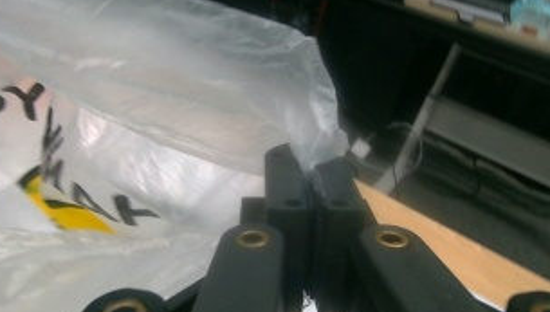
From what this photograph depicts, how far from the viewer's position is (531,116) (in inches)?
55.30

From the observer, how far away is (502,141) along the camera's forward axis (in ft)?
4.873

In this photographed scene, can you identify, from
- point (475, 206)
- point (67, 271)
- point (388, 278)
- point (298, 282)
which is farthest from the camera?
point (475, 206)

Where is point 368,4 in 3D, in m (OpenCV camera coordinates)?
(0.234, -0.379, 0.993)

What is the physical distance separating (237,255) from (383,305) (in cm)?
2.5

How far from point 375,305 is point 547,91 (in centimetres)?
158.9

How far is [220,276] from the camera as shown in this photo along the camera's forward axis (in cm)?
6.2

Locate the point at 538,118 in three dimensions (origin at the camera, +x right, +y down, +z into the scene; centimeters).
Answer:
(93.0, -13.3, 139.7)

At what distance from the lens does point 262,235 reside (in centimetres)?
7.3

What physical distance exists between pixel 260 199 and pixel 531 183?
198.6 centimetres

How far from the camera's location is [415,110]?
161.1cm

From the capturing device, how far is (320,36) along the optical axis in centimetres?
198.0

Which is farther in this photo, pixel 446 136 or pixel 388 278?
pixel 446 136

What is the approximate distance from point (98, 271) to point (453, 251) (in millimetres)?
334

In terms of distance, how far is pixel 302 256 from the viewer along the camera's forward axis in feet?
0.271

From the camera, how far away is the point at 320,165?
102 mm

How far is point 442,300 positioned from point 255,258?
0.098 ft

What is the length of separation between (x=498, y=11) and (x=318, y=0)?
95.2 centimetres

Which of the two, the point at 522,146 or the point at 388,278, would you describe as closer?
the point at 388,278

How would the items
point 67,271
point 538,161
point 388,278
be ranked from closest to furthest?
1. point 388,278
2. point 67,271
3. point 538,161

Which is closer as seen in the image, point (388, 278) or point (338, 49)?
point (388, 278)

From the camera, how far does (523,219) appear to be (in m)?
1.616

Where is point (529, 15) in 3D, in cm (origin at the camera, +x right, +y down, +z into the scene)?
(66.7, -36.9, 104.3)
